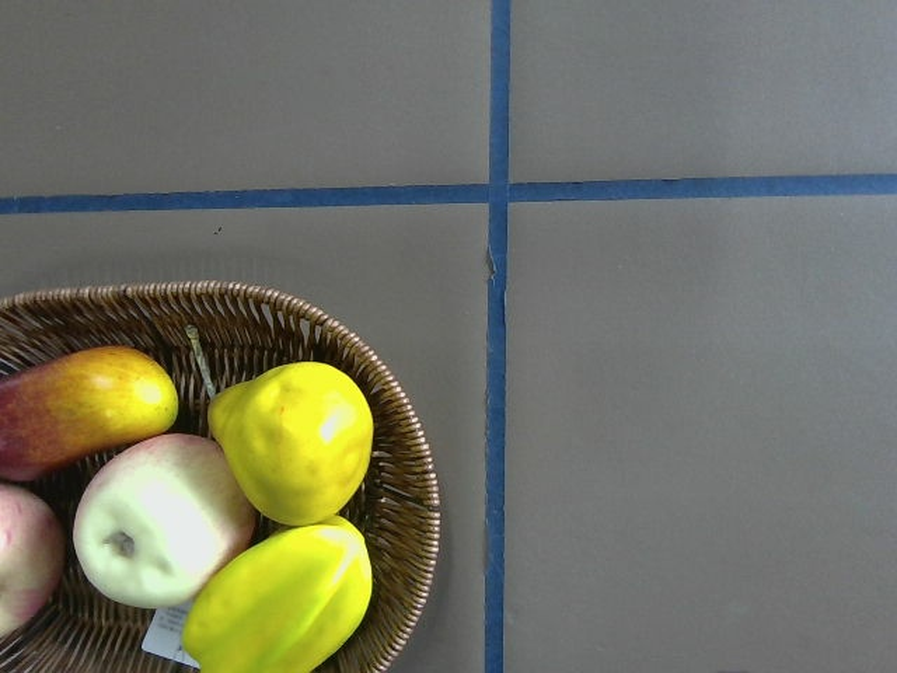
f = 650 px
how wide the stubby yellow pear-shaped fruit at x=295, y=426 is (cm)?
7
